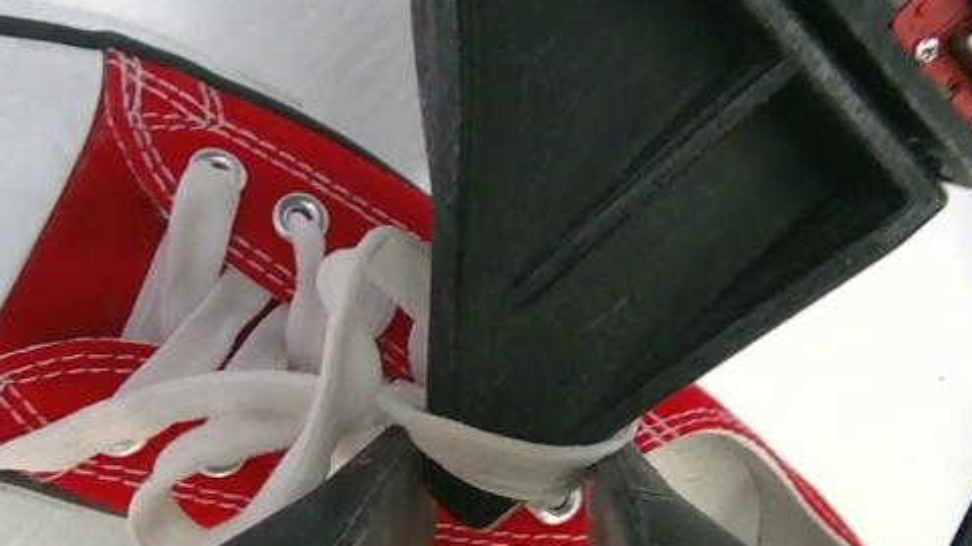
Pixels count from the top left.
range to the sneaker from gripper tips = 78 mm
